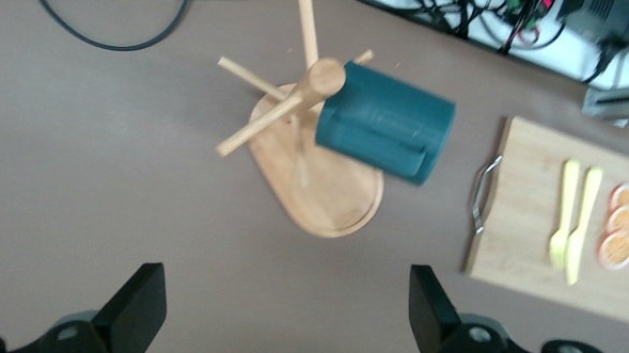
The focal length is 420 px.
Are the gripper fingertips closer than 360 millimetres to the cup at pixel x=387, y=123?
yes
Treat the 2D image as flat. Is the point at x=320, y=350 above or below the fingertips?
below
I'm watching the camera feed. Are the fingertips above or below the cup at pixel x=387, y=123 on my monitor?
below
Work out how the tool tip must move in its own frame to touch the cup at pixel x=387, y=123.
right: 66 millimetres, then up: 56 millimetres, then forward: 156 millimetres
